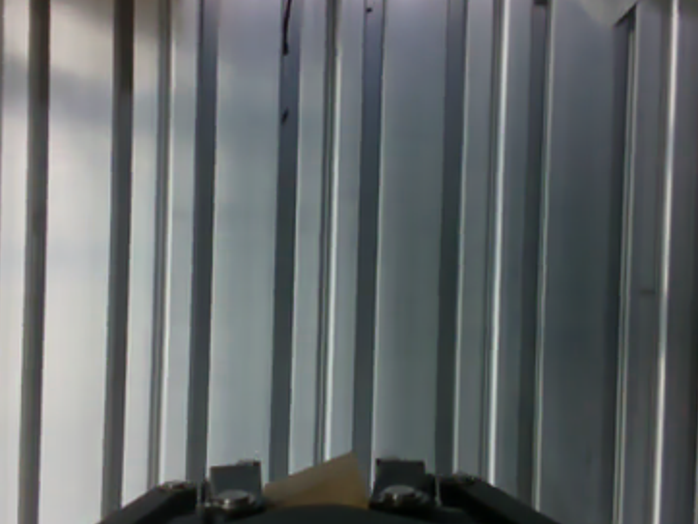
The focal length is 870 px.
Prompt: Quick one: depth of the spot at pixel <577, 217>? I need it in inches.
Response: From the lens, the spot at pixel <577, 217> is about 16.5 in away.

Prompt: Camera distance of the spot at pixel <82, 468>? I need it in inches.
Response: By my estimate, the spot at pixel <82, 468> is 16.6 in from the camera.

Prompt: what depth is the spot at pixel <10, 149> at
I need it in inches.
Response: In this image, the depth of the spot at pixel <10, 149> is roughly 16.3 in.

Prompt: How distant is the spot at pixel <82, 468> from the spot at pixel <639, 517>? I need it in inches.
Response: From the spot at pixel <639, 517> to the spot at pixel <82, 468> it is 10.6 in.

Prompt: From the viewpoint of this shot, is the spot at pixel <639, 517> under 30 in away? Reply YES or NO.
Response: YES

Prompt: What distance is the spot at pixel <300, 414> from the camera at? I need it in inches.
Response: From the lens, the spot at pixel <300, 414> is about 16.6 in away.

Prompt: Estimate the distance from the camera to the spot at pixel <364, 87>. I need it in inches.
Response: Measured from the camera, the spot at pixel <364, 87> is 16.4 in away.

